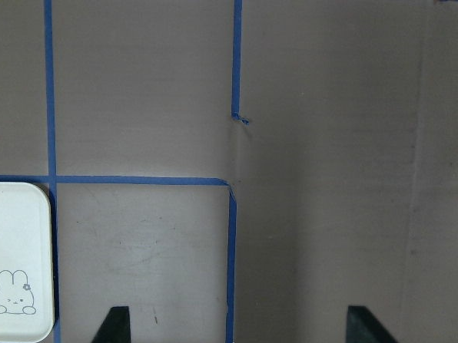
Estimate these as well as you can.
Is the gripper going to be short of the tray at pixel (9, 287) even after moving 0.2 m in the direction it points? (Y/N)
Y

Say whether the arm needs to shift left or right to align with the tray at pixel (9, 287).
Left

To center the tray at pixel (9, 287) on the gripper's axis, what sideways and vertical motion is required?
0.295 m left; 0.118 m down

